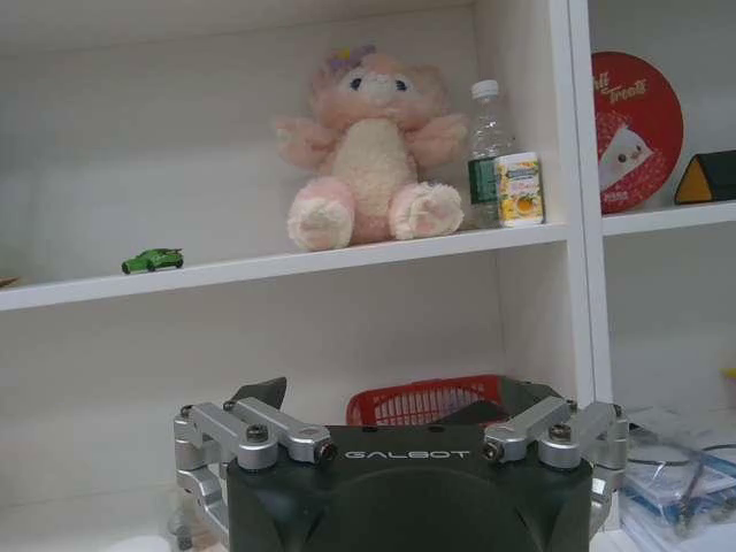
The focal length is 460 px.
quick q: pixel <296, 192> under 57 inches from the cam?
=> Yes.
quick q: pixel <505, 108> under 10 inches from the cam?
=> No.
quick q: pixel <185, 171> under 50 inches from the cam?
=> Yes.
